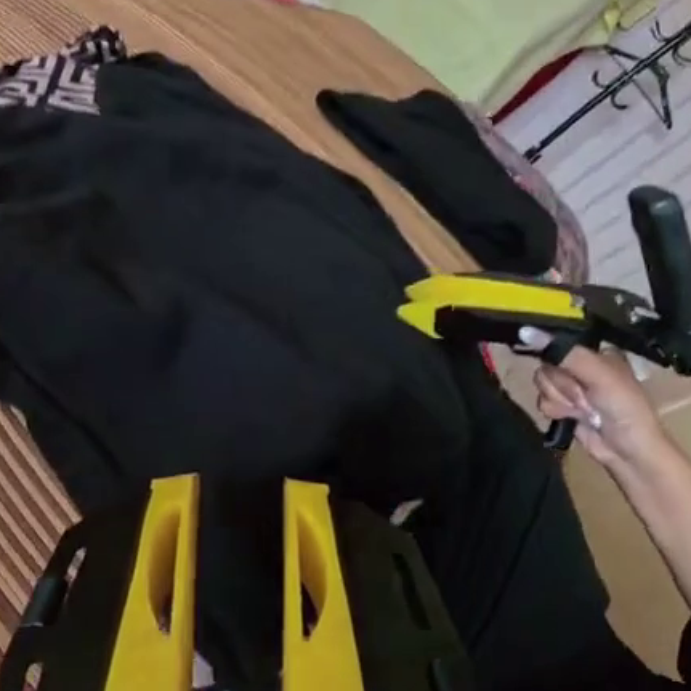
Ranking pixel 550,239 and pixel 504,414 by depth, the farther comes out as pixel 550,239.
Pixel 424,169 has a depth from the camera of 0.679 meters.
Seen from the camera, pixel 573,658 lies at a depth of 0.366 meters.
Behind pixel 509,226, at a greater camera distance, sits pixel 624,271, by 1.735 meters.
distance from pixel 504,414 to pixel 550,239 is roughly 0.448 meters
The distance separating pixel 624,271 and pixel 573,658 is roughly 2.573 meters.
In camera coordinates, pixel 472,223 has a depth of 0.678 meters.
Pixel 424,169 lies at a distance from pixel 472,223 of about 0.104 meters.
